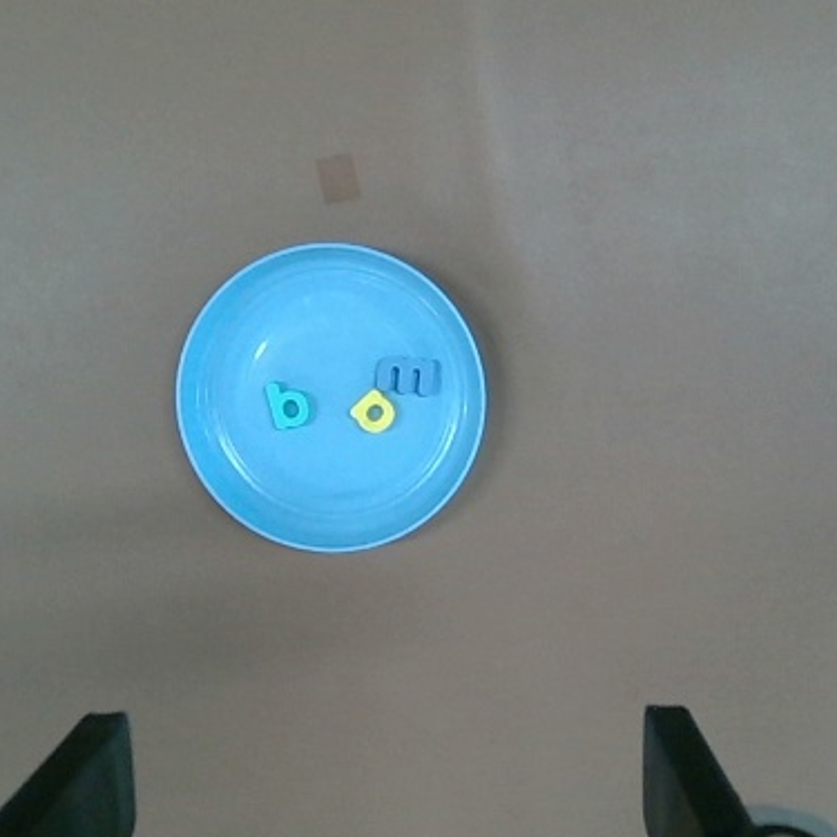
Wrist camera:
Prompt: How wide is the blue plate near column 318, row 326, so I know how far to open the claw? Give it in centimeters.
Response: 19.7 cm

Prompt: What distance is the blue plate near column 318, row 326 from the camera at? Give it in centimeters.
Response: 56.7 cm

